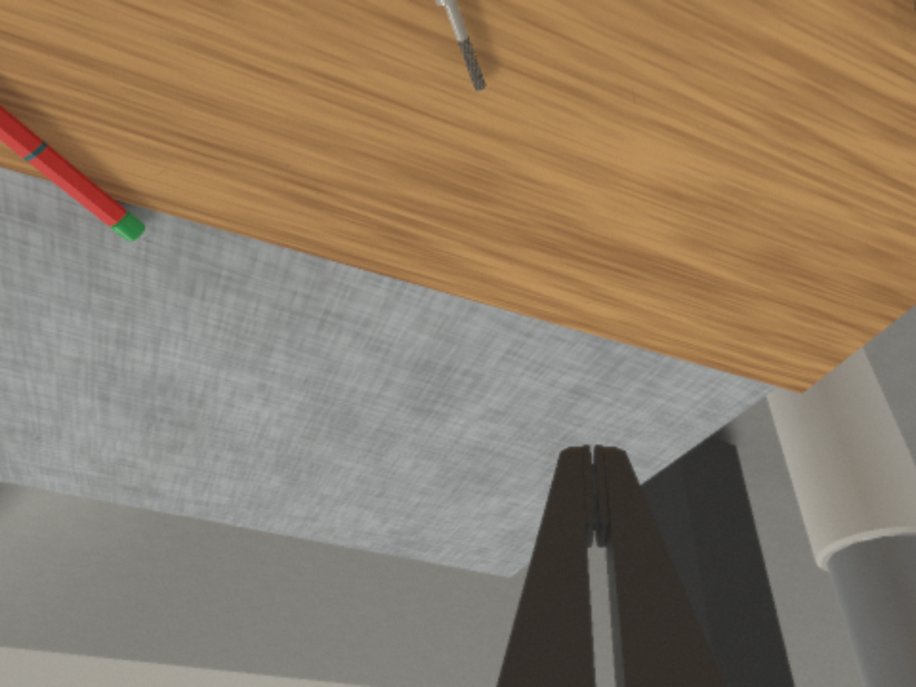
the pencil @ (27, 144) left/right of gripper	Left
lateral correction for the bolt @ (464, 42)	Left
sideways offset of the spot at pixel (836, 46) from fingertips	Right: 82 millimeters
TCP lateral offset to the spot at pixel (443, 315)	Left: 54 millimeters
